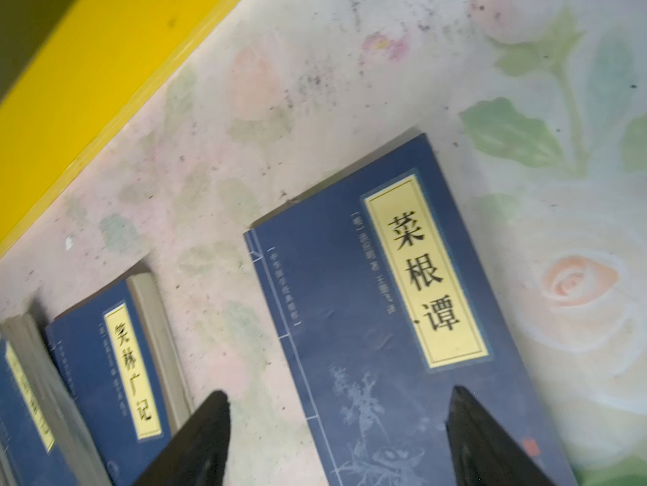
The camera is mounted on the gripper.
The distance separating the navy book near [44, 473] from the fingertips is 35.4 centimeters.
